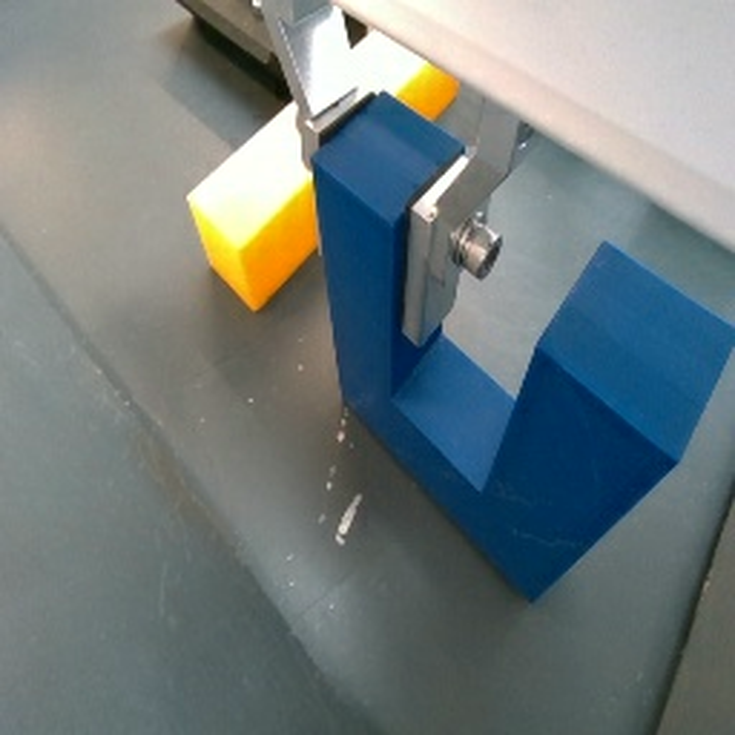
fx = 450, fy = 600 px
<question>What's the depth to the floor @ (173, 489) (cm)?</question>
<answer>18</answer>
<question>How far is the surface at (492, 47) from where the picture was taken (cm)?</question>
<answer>7</answer>
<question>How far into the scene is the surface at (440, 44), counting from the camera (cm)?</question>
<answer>8</answer>
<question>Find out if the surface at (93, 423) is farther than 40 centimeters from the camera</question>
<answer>No.</answer>
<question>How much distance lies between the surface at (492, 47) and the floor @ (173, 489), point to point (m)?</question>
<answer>0.16</answer>
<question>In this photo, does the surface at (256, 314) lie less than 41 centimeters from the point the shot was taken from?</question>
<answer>Yes.</answer>
